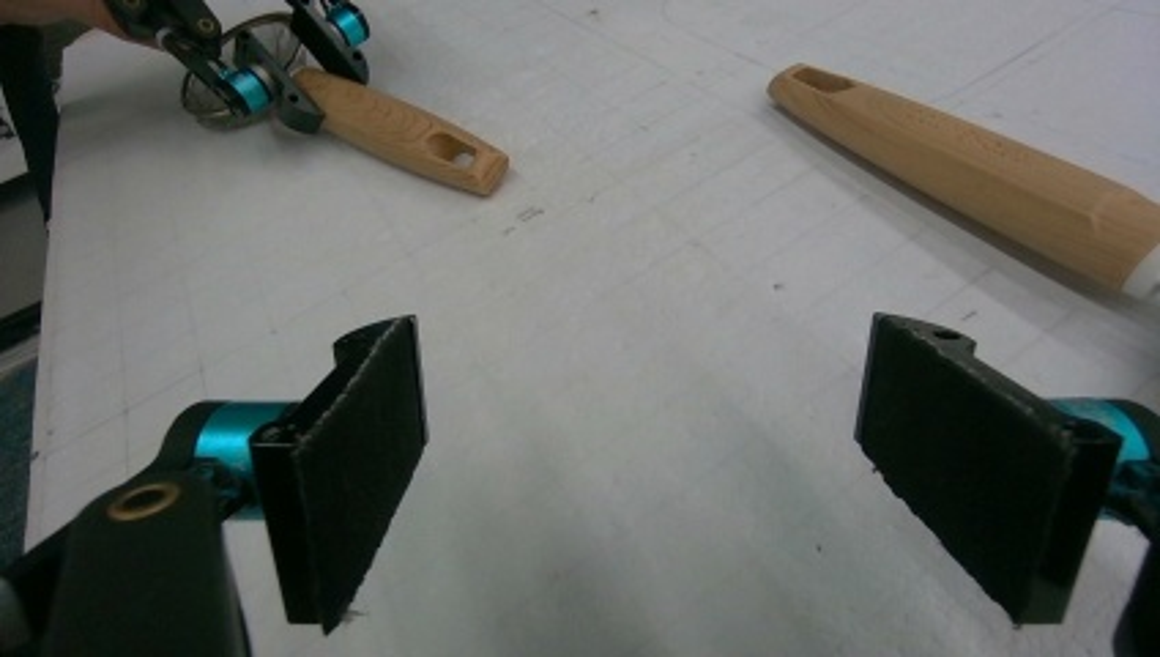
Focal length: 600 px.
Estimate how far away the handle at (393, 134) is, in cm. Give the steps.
Real span ~ 2.3 cm
Opposite edges: (383, 160), (407, 104)
Span in the image = sqrt((407 - 383)**2 + (160 - 104)**2) = 61 px
Distance from the camera = focal length * real span / span in the image = 600 * 2.3 / 61 = 22.6 cm
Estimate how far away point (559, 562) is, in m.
0.123
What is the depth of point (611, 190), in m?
0.197
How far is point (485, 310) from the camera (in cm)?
17.4
